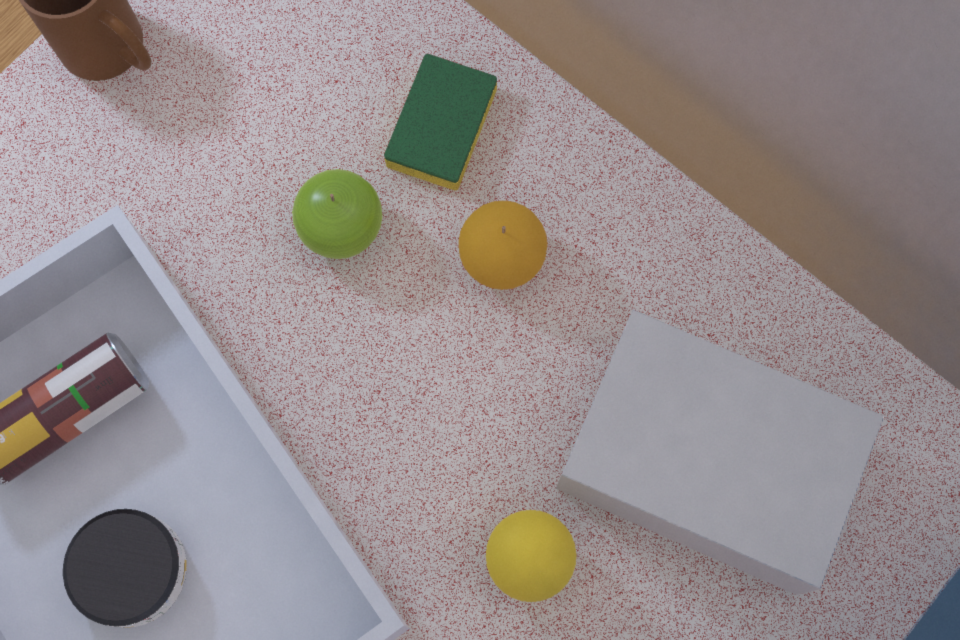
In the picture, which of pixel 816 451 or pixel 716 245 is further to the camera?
pixel 716 245

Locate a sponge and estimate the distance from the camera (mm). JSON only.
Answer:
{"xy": [441, 122], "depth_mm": 1053}

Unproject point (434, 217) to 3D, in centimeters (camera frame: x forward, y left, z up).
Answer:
(105.8, 3.7, 8.3)

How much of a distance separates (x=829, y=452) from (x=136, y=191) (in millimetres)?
583

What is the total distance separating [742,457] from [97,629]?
19.43 inches

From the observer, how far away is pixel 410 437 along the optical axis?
3.318 feet

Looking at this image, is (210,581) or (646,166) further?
(646,166)

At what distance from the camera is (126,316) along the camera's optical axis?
1033 millimetres

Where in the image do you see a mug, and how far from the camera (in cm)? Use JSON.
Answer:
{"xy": [91, 35], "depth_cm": 101.9}

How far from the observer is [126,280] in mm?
1041

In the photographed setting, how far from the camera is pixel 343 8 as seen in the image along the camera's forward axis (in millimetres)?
1107

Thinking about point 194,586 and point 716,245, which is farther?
point 716,245

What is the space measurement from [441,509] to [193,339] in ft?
0.746

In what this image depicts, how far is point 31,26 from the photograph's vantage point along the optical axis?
2.030 m

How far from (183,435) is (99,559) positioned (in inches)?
4.50

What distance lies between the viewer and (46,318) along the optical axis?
1.033m

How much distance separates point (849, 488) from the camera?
0.927 metres

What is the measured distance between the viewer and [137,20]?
108.8 centimetres

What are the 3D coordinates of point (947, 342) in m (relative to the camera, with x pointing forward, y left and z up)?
(1.080, -0.388, -0.019)
